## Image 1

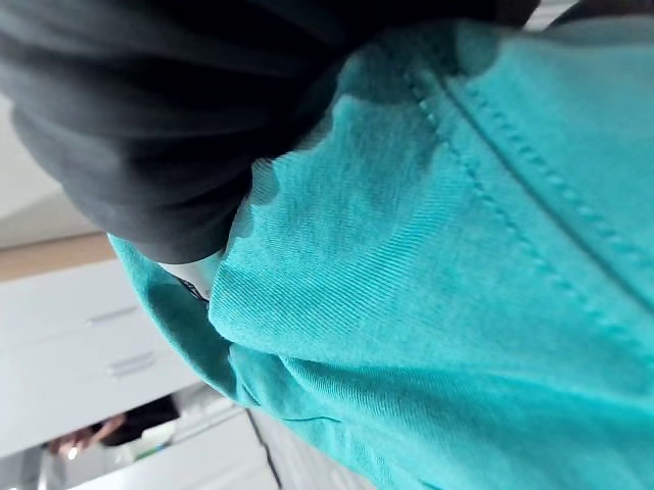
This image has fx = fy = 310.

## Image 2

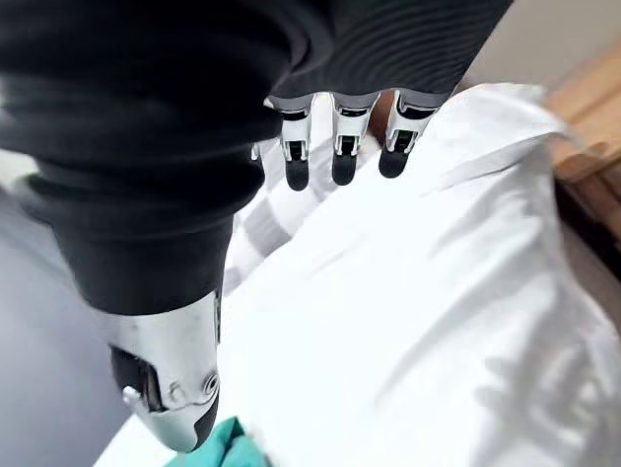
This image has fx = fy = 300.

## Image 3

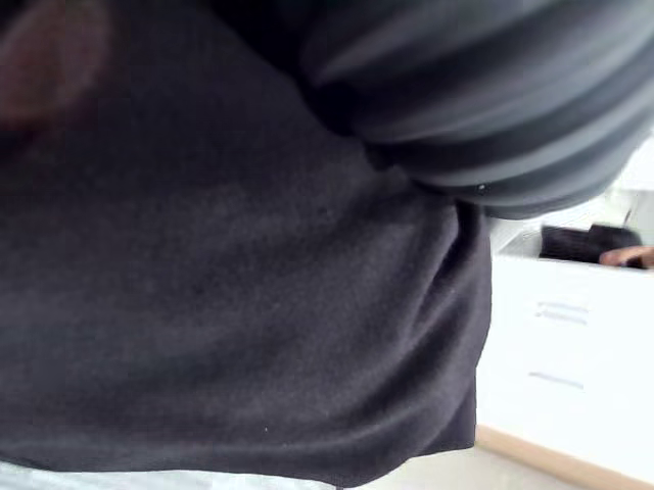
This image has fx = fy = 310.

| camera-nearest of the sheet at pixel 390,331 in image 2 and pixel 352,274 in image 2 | sheet at pixel 390,331 in image 2 |
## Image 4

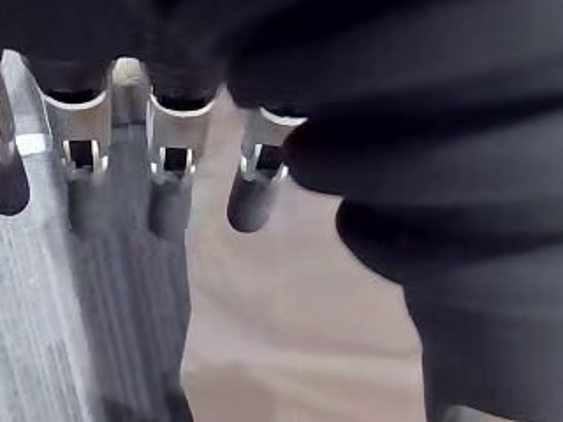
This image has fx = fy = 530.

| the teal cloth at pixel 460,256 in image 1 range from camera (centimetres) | 5.8 |
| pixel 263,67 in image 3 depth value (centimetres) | 5.1 |
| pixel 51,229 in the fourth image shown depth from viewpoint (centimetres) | 59.5 |
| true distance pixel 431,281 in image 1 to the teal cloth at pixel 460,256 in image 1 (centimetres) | 0.7 |
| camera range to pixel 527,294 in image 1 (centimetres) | 5.5 |
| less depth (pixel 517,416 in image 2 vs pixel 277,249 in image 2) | pixel 517,416 in image 2 |
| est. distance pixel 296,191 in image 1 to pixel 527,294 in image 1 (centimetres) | 4.6 |
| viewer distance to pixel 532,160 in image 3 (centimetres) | 6.4 |
